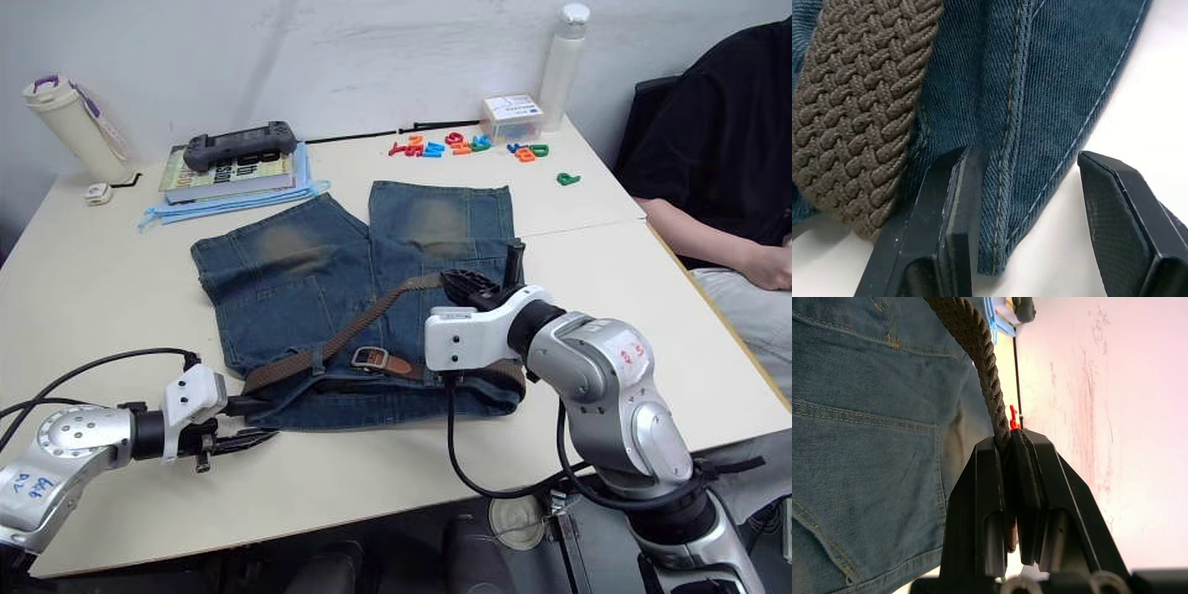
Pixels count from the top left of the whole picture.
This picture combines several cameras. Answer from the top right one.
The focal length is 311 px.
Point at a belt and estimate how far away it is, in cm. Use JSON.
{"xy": [856, 76], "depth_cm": 7.0}
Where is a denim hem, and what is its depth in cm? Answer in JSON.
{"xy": [1062, 60], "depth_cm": 11.0}
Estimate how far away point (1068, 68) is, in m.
0.110
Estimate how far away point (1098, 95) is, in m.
0.114
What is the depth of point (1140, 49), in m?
0.136
